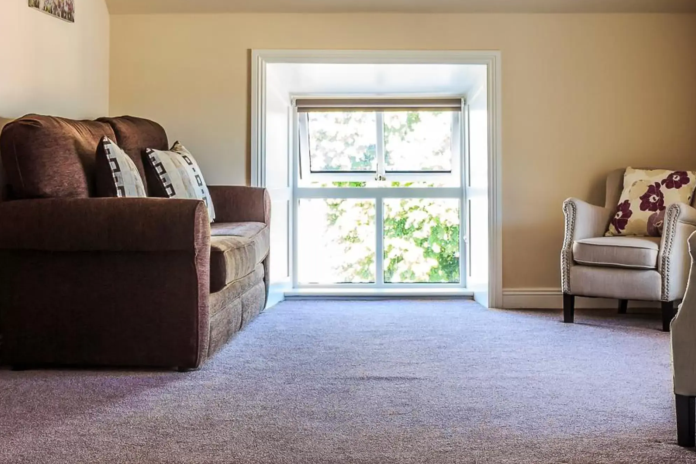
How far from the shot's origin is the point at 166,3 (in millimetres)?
4965

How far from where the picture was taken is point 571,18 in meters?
5.08

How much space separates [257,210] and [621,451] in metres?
2.92

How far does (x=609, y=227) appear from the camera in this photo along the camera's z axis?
4915 millimetres

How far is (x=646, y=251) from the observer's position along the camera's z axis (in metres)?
4.40

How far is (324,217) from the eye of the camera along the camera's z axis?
240 inches

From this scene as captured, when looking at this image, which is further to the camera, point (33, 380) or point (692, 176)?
point (692, 176)

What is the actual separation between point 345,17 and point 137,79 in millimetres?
1358

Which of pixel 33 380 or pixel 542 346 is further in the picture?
pixel 542 346

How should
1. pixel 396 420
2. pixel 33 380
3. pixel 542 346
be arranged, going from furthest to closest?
1. pixel 542 346
2. pixel 33 380
3. pixel 396 420

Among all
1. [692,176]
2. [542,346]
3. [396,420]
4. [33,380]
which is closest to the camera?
[396,420]

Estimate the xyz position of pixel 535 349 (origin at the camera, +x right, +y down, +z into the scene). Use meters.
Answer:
(0.87, 0.54, 3.87)

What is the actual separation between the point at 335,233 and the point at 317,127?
813 millimetres

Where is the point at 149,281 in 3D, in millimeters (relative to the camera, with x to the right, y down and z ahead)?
(-791, 196, 3264)

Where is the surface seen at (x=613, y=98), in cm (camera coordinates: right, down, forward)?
(166, -84, 510)

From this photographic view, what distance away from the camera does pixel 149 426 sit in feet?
8.38

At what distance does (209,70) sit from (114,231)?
211cm

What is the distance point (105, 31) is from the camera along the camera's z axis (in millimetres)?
4957

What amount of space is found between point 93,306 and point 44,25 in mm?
1498

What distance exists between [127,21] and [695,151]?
11.9 ft

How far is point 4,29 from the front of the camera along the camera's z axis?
135 inches

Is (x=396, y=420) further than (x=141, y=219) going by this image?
No

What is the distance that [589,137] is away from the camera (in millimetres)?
5109
